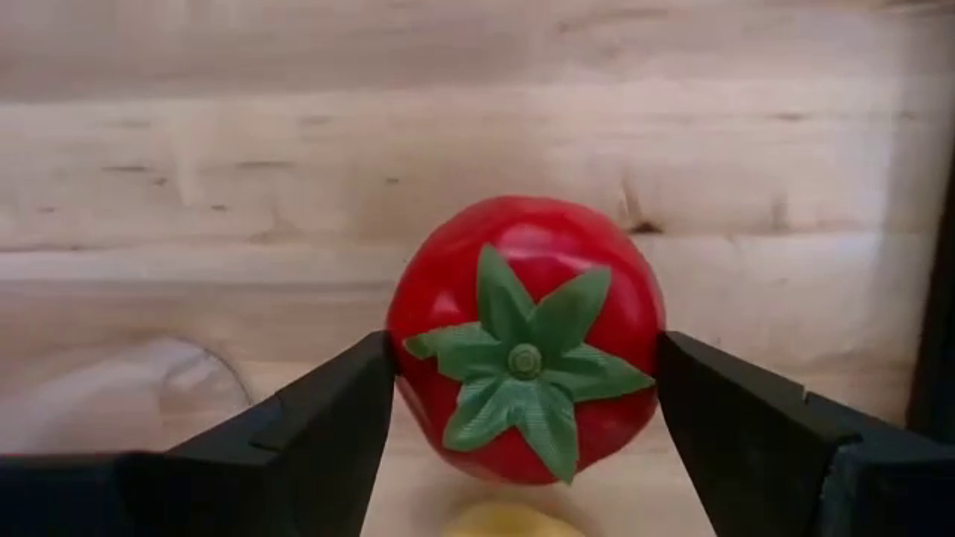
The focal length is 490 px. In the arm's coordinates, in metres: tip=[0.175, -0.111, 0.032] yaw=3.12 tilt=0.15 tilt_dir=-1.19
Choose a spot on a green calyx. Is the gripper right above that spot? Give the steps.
Green calyx: pixel (528, 370)
Spot straight below the gripper: (533, 353)
Gap right in the image ≈ -0.001 m
Gap up in the image ≈ 0.002 m
Image right, in the arm's axes = (cos(yaw), sin(yaw)) = (cos(3.12), sin(3.12)) = (-1.000, 0.022)
Image up, in the arm's axes = (-sin(yaw), cos(yaw)) = (-0.022, -1.000)
Move = gap right × image right + gap up × image up = -0.001 × (-1.000, 0.022) + 0.002 × (-0.022, -1.000) = (0.001, -0.002) m
New position = tip + move = (0.175, -0.111) + (0.001, -0.002) = (0.176, -0.113) m
Length of the move = √(0.001² + (-0.002)²) = 0.002 m
Lined up (within 0.02 m)? 0.002 < 0.02, so yes
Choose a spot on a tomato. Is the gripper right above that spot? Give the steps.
Tomato: pixel (525, 312)
Spot straight below the gripper: (533, 353)
Gap right in the image ≈ -0.002 m
Gap up in the image ≈ 0.014 m
Image right, in the arm's axes = (cos(yaw), sin(yaw)) = (cos(3.12), sin(3.12)) = (-1.000, 0.022)
Image up, in the arm's axes = (-sin(yaw), cos(yaw)) = (-0.022, -1.000)
Move = gap right × image right + gap up × image up = -0.002 × (-1.000, 0.022) + 0.014 × (-0.022, -1.000) = (0.002, -0.014) m
New position = tip + move = (0.175, -0.111) + (0.002, -0.014) = (0.177, -0.125) m
Length of the move = √(0.002² + (-0.014)²) = 0.014 m
Lined up (within 0.02 m)? 0.014 < 0.02, so yes
